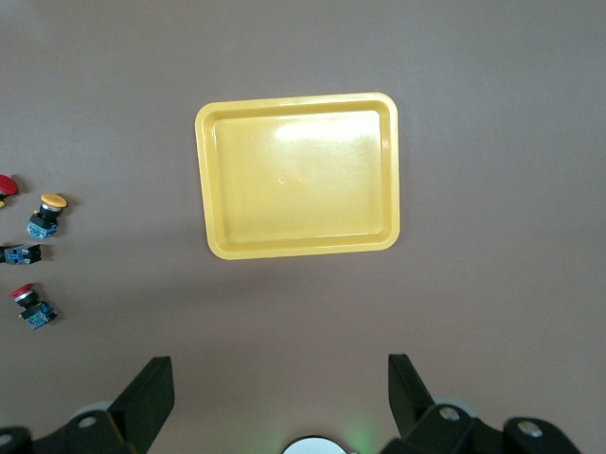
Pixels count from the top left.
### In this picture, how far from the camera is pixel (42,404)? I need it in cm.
72.1 centimetres

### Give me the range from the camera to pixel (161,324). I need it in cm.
69.0 centimetres

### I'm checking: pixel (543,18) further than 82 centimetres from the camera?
no

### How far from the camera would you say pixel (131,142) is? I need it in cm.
63.0 centimetres

